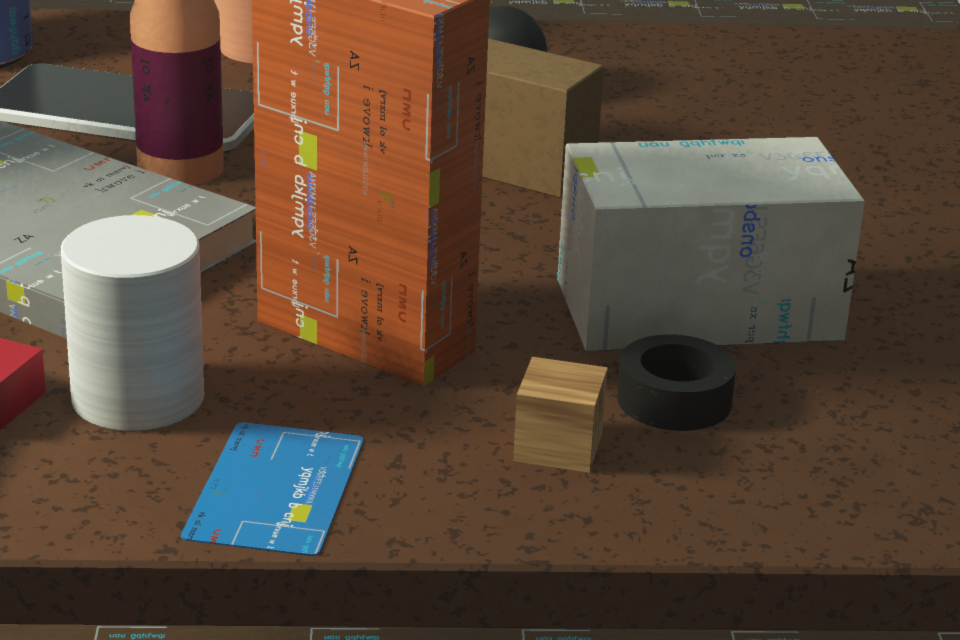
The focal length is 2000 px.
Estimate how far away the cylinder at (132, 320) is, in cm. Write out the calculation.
Actual size ≈ 8.9 cm
Endpoints: (129, 215), (136, 430)
Apparent size = √((136 − 129)² + (430 − 215)²) = 215 px
Depth = focal length × actual size ÷ apparent size = 2000 × 8.9 ÷ 215 = 82.8 cm
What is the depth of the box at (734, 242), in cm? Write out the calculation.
Actual size ≈ 13.8 cm
Endpoints: (559, 247), (858, 239)
Apparent size = √((858 − 559)² + (247 − 239)²) = 299 px
Depth = focal length × actual size ÷ apparent size = 2000 × 13.8 ÷ 299 = 92.3 cm
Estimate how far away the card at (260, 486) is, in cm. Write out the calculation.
Actual size ≈ 5.4 cm
Endpoints: (208, 480), (341, 496)
Apparent size = √((341 − 208)² + (496 − 480)²) = 134 px
Depth = focal length × actual size ÷ apparent size = 2000 × 5.4 ÷ 134 = 80.6 cm
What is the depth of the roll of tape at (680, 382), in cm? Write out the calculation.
Actual size ≈ 4.8 cm
Endpoints: (619, 377), (733, 388)
Apparent size = √((733 − 619)² + (388 − 377)²) = 115 px
Depth = focal length × actual size ÷ apparent size = 2000 × 4.8 ÷ 115 = 83.5 cm
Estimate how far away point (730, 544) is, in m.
0.769
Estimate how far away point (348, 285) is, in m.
0.866
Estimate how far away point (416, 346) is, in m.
0.857
